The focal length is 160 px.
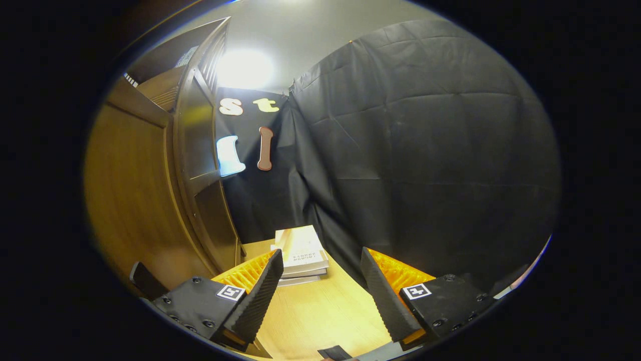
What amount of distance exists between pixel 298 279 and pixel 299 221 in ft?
2.088

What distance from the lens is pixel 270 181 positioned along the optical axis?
947mm

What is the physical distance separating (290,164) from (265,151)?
0.231 metres

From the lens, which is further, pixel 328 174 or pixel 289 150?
pixel 289 150

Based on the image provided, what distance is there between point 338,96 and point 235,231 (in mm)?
864

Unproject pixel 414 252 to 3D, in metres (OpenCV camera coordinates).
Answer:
(0.391, 0.324, 0.536)

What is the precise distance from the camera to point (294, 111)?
43.34 inches

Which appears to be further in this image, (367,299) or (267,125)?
(267,125)

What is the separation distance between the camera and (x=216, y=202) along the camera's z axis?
39.6 centimetres

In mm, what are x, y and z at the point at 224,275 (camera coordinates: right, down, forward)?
(-69, 73, 80)

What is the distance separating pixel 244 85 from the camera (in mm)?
1013

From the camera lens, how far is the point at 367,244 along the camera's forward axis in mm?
741

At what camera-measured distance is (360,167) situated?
692 mm

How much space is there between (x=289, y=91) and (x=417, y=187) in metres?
1.345

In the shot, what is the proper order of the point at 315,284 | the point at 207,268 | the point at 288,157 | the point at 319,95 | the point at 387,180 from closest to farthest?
the point at 207,268, the point at 315,284, the point at 387,180, the point at 319,95, the point at 288,157

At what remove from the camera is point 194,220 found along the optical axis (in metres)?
0.219

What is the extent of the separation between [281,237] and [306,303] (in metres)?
0.299

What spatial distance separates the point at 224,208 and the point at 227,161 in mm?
274

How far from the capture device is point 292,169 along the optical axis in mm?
1086

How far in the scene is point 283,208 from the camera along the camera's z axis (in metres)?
0.993

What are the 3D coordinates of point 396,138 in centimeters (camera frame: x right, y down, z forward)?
(27.6, -19.3, 52.6)

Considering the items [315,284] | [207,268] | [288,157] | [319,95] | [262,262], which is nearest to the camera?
[262,262]

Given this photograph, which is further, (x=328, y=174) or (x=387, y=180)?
(x=328, y=174)
